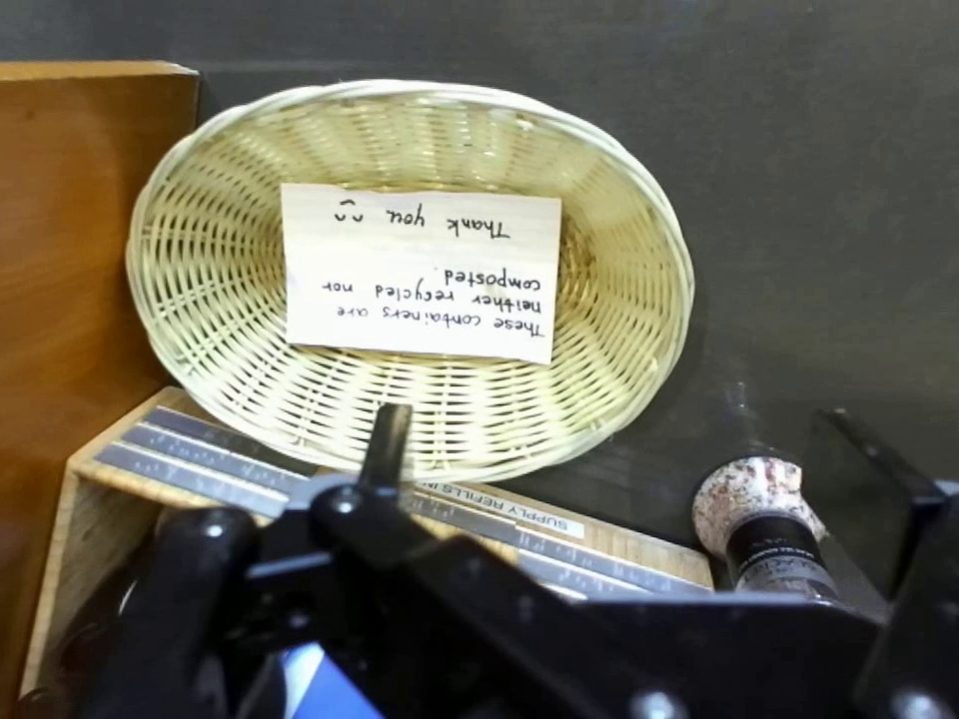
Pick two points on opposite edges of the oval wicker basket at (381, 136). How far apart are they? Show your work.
True size ≈ 23.1 cm
Edges: (130, 237), (687, 319)
Apparent size = √((687 - 130)² + (319 - 237)²) = 563 px
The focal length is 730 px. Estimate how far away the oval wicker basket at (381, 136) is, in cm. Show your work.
Distance = focal length × true size / apparent size = 730 × 23.1 / 563 = 30.0 cm
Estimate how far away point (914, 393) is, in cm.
32.9
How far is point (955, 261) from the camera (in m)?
0.306
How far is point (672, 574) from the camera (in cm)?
34.6
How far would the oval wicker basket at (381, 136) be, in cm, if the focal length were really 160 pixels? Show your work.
Distance = focal length × true size / apparent size = 160 × 23.1 / 563 = 6.6 cm
